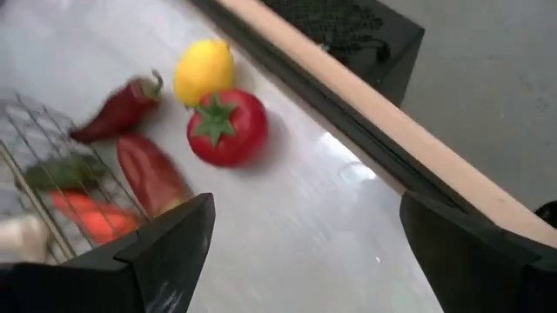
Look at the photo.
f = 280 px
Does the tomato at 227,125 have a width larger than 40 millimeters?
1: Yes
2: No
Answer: 1
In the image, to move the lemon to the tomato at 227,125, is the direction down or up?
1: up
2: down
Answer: 2
